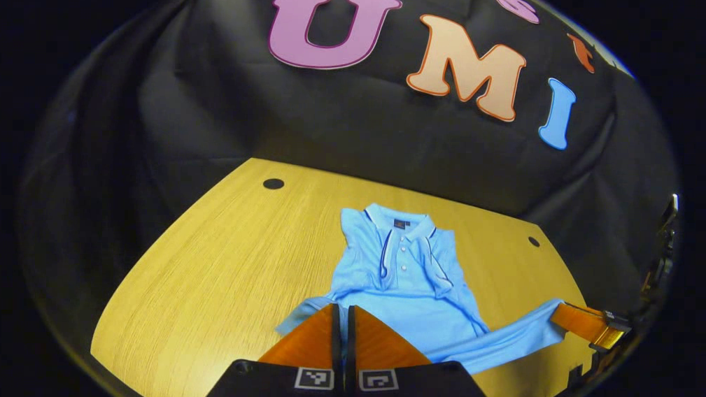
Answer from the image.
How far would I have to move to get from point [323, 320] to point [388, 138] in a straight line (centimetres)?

51.4 centimetres

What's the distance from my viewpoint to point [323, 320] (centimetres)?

11.0 centimetres

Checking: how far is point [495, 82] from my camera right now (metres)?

0.418 metres

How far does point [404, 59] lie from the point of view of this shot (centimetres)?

42.2 centimetres

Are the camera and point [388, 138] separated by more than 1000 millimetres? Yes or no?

No

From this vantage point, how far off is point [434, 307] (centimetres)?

28.5 centimetres

